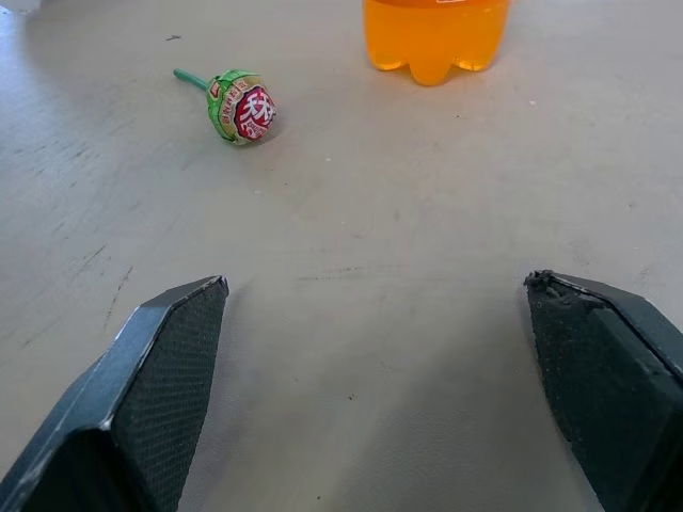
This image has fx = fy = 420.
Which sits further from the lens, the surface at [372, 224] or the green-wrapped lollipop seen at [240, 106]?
The green-wrapped lollipop seen at [240, 106]

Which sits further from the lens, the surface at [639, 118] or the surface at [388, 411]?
The surface at [639, 118]

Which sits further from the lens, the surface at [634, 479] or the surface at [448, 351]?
The surface at [448, 351]

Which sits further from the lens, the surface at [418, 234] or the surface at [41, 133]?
The surface at [41, 133]

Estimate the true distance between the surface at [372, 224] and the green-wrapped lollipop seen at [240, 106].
About 6.6 centimeters

